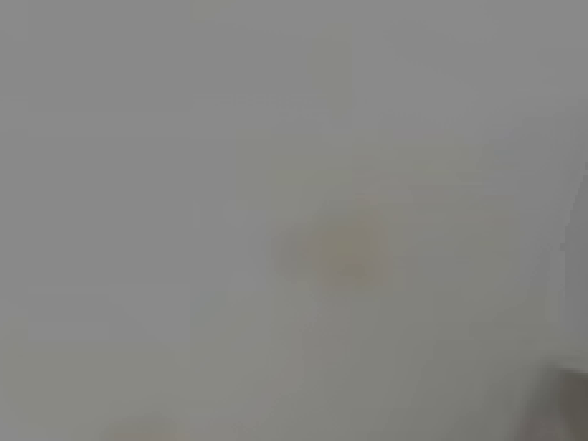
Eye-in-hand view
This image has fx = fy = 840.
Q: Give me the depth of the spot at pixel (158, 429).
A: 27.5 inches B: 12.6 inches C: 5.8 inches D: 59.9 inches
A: A
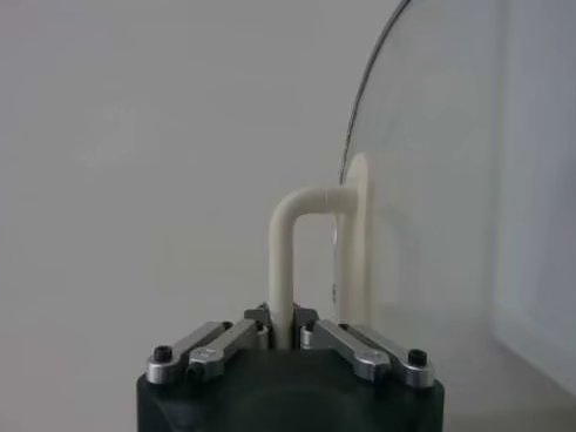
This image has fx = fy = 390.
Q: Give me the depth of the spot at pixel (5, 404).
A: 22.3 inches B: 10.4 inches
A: A
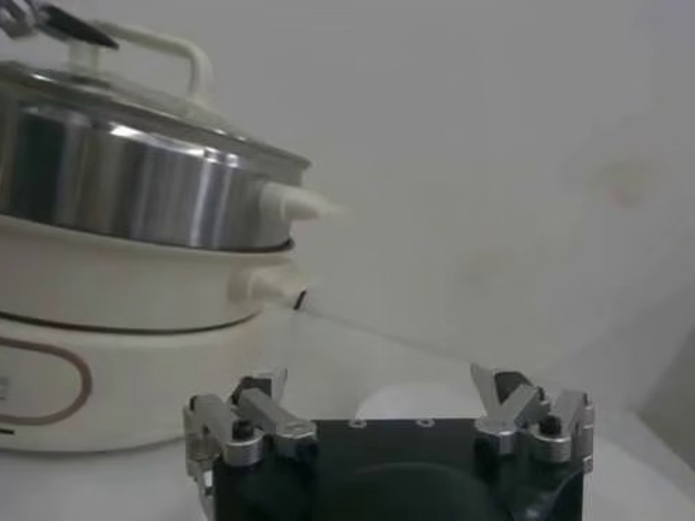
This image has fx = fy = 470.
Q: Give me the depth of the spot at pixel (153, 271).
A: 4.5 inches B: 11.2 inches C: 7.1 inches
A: B
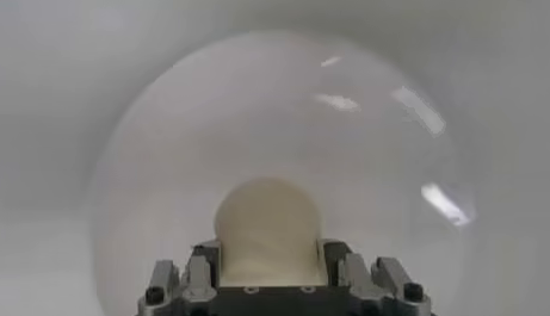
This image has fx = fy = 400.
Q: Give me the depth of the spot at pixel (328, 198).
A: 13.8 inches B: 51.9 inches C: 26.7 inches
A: A
